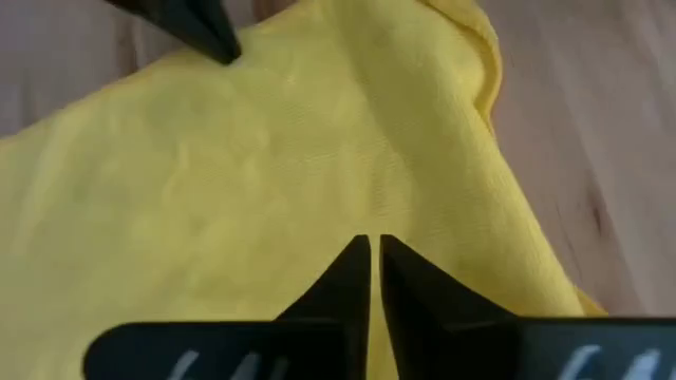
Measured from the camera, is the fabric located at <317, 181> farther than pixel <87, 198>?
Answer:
nope
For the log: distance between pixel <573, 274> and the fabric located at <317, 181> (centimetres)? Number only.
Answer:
11.4
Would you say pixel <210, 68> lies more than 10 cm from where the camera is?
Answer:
yep
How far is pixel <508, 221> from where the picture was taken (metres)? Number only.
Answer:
0.135
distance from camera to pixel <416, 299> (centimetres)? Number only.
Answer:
6.7
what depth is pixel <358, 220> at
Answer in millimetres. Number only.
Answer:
160
